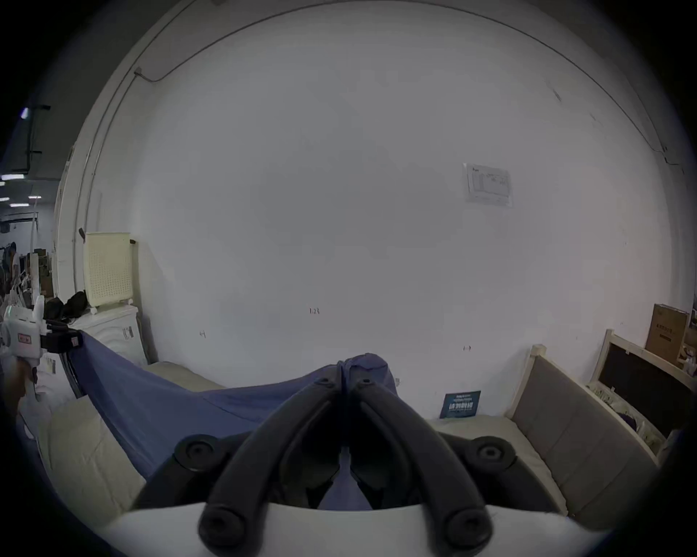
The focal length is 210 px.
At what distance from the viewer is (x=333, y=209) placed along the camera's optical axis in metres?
0.70

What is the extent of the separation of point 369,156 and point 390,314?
1.924ft

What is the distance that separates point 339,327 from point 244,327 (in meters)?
0.40

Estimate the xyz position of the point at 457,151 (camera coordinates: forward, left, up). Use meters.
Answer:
(0.638, -0.427, 0.504)

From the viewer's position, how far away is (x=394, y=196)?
2.235 ft

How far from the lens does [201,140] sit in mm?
671

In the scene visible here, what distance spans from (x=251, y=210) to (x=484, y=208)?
90.0 centimetres

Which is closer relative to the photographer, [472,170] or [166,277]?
[472,170]

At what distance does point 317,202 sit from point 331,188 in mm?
74

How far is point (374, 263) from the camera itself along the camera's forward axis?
2.348 feet

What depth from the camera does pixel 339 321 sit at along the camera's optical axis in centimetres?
74.7

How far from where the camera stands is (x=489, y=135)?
0.61 meters

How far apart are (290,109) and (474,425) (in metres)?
1.50

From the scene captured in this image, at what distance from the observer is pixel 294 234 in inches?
28.17

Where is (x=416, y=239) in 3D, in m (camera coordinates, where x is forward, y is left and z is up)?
(0.696, -0.241, 0.140)

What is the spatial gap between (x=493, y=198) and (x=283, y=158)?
83.8 centimetres

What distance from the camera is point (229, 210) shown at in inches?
28.08

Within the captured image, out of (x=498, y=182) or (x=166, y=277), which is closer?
(x=498, y=182)

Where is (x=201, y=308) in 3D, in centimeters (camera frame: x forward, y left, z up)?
(77.9, 66.8, -13.1)

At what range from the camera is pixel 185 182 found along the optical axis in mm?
704
